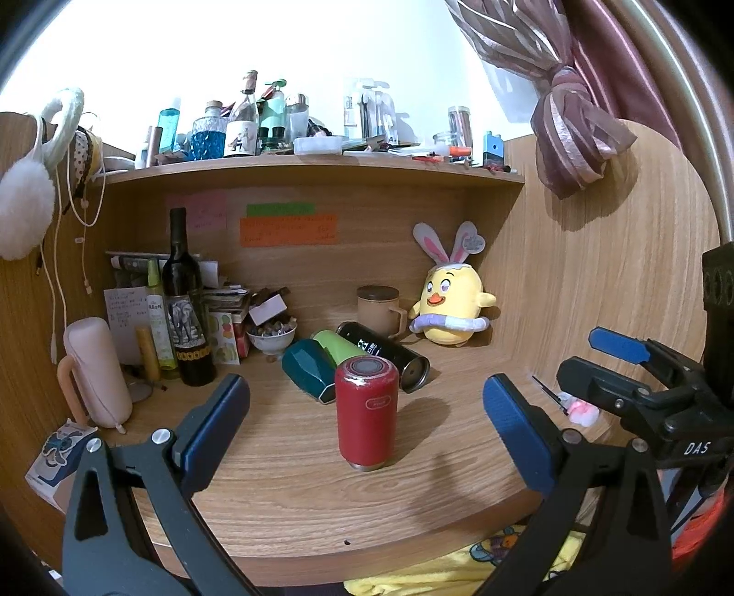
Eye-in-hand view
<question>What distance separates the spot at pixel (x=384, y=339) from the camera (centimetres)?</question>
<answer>48.7 centimeters</answer>
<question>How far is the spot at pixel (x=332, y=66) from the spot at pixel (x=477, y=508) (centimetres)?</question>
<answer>84.9 centimeters</answer>
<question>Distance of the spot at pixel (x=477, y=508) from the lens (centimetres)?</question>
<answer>20.9 centimeters</answer>
